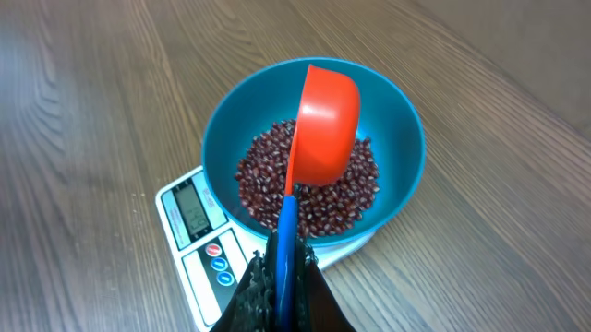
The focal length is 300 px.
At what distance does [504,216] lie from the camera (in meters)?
0.287

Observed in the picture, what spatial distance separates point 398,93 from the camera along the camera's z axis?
0.238 metres

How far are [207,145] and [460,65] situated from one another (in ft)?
1.118

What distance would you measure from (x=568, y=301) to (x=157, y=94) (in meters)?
0.490

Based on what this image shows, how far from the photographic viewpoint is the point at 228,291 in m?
0.258

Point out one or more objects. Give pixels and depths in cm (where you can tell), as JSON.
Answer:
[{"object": "bowl", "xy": [217, 138], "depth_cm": 24.9}, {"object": "scale", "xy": [189, 217], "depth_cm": 29.6}, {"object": "scoop", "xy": [325, 124]}]

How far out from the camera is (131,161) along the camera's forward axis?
0.356m

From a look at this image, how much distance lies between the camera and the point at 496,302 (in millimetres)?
252

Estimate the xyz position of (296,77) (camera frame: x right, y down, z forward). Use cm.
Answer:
(0.4, -8.0, 27.4)

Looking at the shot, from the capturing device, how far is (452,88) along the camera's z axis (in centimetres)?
36.9

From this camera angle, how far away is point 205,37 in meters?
0.456

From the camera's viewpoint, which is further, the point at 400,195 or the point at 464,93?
the point at 464,93

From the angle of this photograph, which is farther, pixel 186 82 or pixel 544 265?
pixel 186 82

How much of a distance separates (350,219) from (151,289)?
19.8cm

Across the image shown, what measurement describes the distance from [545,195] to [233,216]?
11.95 inches

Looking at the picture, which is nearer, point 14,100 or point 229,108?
point 229,108

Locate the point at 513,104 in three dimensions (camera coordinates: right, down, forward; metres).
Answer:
(0.259, -0.071, 0.349)

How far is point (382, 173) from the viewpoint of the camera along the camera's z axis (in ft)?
0.870
